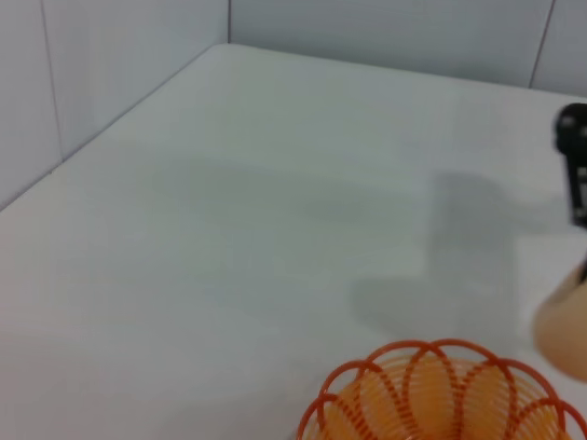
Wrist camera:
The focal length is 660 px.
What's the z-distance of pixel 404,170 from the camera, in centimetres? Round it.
around 60cm
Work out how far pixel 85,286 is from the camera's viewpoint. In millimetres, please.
around 429mm
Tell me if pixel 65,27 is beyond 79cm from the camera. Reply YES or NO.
NO
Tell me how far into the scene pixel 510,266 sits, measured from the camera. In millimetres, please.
around 491mm
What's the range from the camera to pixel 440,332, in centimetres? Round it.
around 42cm
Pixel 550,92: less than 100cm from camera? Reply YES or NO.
YES
